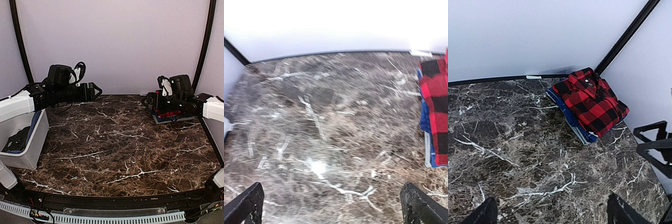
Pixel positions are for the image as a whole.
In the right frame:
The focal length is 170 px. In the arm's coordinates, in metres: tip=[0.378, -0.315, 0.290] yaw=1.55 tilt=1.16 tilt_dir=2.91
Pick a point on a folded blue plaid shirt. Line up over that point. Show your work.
Folded blue plaid shirt: at (571, 120)
Where the gripper would land: (494, 221)
Error right in the image: about 0.184 m
Error up in the image: about 0.300 m
Image right, in the arm's axes = (cos(yaw), sin(yaw)) = (cos(1.55), sin(1.55)) = (0.021, 1.000)
Image up, in the arm's axes = (-sin(yaw), cos(yaw)) = (-1.000, 0.021)
Move = error right * image right + error up * image up = 0.184 * (0.021, 1.000) + 0.300 * (-1.000, 0.021) = (-0.296, 0.190) m
Goal = tip + move = (0.378, -0.315) + (-0.296, 0.190) = (0.082, -0.125) m
Length of the move = sqrt((-0.296)^2 + 0.190^2) = 0.352 m
Lined up already (within 0.02 m)? 0.352 >= 0.02, so no
